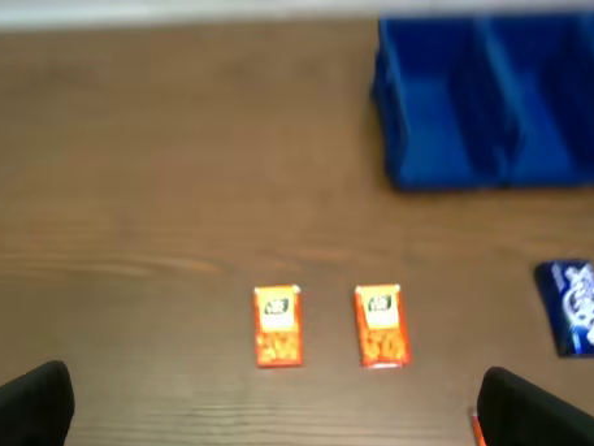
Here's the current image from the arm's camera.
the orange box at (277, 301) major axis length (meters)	0.063
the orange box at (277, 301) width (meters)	0.036
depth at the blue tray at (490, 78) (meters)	0.377
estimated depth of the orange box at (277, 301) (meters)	0.348
